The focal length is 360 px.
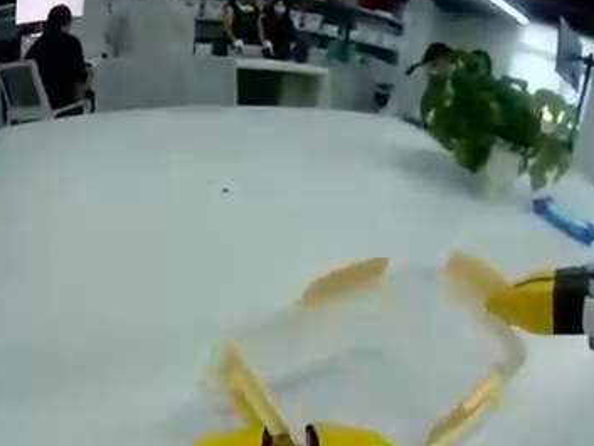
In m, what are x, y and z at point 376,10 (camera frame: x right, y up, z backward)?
(1.045, 2.813, -4.047)

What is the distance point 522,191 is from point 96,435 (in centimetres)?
100.9

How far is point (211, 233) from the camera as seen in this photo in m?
0.407

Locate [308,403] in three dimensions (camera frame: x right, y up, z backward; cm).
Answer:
(0.9, -11.9, -21.7)

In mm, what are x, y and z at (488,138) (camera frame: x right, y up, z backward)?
(397, 183, -655)

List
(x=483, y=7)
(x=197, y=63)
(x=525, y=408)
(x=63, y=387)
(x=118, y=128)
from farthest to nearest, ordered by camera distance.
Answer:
1. (x=483, y=7)
2. (x=197, y=63)
3. (x=118, y=128)
4. (x=525, y=408)
5. (x=63, y=387)

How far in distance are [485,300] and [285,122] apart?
32.42 inches

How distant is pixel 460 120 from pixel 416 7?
15.584 ft

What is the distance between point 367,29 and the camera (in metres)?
4.121

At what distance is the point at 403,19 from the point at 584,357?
16.666 feet

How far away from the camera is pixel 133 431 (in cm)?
18.7

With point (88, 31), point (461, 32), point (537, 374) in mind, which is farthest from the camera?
point (461, 32)

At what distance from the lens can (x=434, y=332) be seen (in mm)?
313

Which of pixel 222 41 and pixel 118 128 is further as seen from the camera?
pixel 222 41

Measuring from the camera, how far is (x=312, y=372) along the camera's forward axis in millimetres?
242

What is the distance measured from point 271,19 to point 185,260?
11.631 feet

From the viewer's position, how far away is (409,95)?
4185mm

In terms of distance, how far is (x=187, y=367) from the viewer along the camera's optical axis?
24.3 cm

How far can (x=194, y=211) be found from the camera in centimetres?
44.7

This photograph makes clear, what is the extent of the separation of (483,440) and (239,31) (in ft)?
11.763

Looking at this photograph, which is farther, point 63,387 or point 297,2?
point 297,2

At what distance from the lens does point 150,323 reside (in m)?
0.273

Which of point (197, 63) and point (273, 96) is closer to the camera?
point (197, 63)
